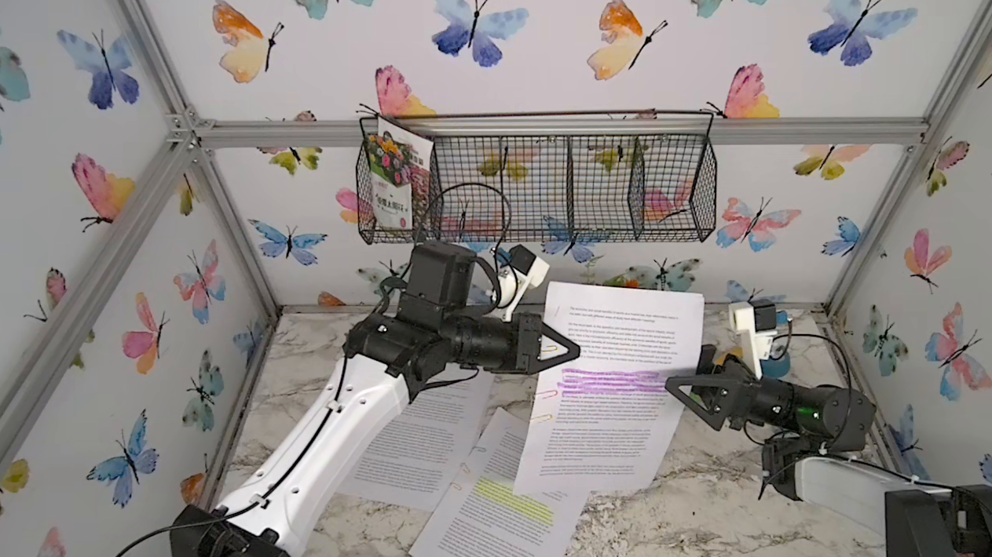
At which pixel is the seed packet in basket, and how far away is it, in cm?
(396, 158), 89.6 cm
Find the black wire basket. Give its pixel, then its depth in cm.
(596, 175), 98.6 cm
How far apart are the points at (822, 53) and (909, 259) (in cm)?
39.1
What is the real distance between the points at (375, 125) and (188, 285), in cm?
42.3
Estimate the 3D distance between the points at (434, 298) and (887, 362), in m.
0.923
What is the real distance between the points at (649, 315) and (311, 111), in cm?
64.0
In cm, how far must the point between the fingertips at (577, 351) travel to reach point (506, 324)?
10.4
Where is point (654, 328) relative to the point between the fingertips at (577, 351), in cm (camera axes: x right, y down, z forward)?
9.8, -3.0, 2.0
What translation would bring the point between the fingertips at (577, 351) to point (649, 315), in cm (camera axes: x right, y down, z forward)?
9.2, -4.6, 2.1
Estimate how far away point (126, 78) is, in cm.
83.7
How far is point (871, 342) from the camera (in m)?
1.150
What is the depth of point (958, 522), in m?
0.519
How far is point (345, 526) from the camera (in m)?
0.933
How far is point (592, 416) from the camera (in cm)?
75.0
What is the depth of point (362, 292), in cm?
123.9
